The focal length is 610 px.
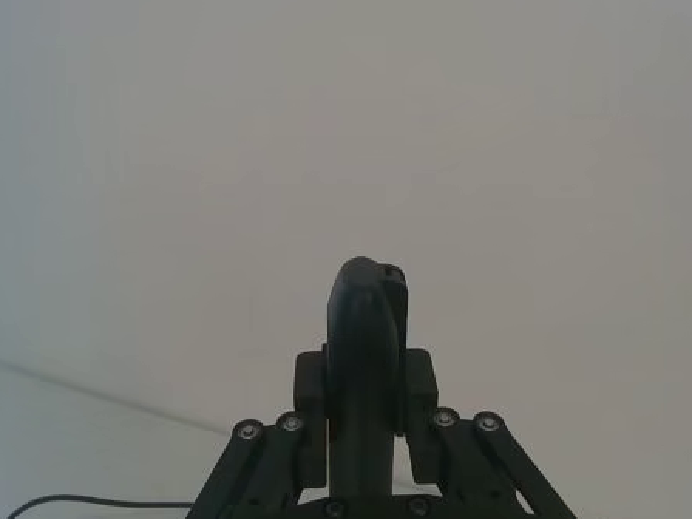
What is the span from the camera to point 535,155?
1.463 feet

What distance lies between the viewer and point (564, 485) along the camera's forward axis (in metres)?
0.505

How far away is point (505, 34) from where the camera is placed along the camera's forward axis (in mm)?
434

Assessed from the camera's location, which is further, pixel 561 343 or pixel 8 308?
pixel 8 308

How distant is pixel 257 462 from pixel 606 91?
0.375 meters

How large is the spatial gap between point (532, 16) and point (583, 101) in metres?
0.070

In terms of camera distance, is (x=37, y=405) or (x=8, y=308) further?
(x=8, y=308)

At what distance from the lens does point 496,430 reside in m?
0.146

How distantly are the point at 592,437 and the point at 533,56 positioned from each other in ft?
0.976

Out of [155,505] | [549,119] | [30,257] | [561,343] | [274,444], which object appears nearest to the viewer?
[274,444]

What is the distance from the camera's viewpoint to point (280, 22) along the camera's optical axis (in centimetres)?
51.6

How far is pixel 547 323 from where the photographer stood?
47.3 centimetres

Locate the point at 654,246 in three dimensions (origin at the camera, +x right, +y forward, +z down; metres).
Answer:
(0.215, 0.424, -0.009)

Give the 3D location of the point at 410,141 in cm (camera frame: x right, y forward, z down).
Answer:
(5.1, 48.8, -9.5)

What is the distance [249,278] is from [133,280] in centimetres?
16.7

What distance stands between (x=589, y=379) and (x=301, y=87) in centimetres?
33.5

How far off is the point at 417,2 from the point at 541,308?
0.252 m

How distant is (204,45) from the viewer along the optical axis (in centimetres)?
55.9

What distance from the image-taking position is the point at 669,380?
17.45 inches

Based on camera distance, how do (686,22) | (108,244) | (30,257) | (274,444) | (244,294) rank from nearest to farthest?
1. (274,444)
2. (686,22)
3. (244,294)
4. (108,244)
5. (30,257)

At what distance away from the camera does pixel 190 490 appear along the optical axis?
0.568m

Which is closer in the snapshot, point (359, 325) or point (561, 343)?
point (359, 325)

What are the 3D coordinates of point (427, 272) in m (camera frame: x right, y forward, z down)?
(0.068, 0.509, 0.011)
